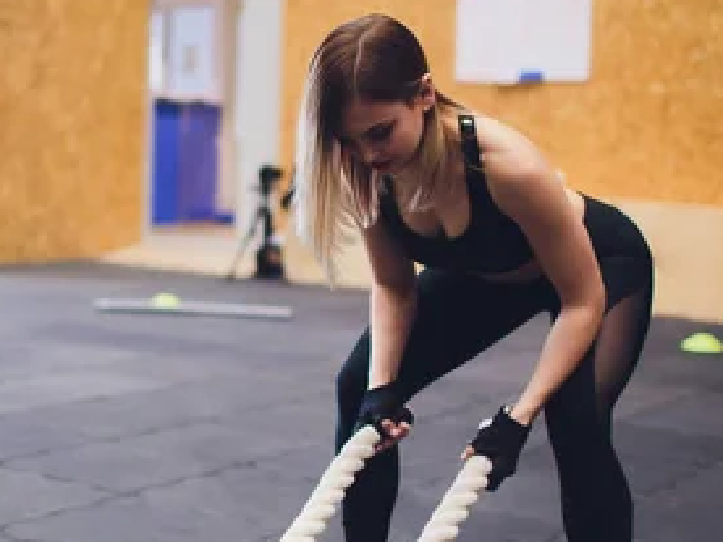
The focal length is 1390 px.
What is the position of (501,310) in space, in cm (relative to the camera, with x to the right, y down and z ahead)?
(23, 6, 230)

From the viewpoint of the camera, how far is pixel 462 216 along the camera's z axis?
210cm

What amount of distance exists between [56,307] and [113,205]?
2870 millimetres

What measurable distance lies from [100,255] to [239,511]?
6.55 m

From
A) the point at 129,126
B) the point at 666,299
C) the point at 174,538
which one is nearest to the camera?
the point at 174,538

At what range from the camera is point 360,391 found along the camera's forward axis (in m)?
2.36

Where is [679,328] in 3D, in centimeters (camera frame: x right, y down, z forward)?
(160, 29, 726)

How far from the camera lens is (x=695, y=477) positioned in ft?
12.9

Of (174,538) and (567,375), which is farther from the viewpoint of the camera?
(174,538)

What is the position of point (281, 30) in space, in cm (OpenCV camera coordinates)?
(-53, -159, 917)

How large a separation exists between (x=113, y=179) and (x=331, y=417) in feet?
18.2

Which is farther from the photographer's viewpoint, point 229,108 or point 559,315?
point 229,108

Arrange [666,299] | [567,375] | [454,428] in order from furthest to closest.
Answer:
[666,299], [454,428], [567,375]

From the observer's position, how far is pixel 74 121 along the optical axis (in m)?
9.33

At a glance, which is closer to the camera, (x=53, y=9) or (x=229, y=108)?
(x=53, y=9)

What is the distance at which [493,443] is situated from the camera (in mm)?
2002

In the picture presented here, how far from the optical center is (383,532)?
8.21 feet

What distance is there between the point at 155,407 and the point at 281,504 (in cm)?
120

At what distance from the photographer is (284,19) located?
30.1ft

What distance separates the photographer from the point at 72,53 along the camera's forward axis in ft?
30.4

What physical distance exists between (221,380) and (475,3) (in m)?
4.13

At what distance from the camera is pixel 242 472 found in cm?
370

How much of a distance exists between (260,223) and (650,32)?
292cm
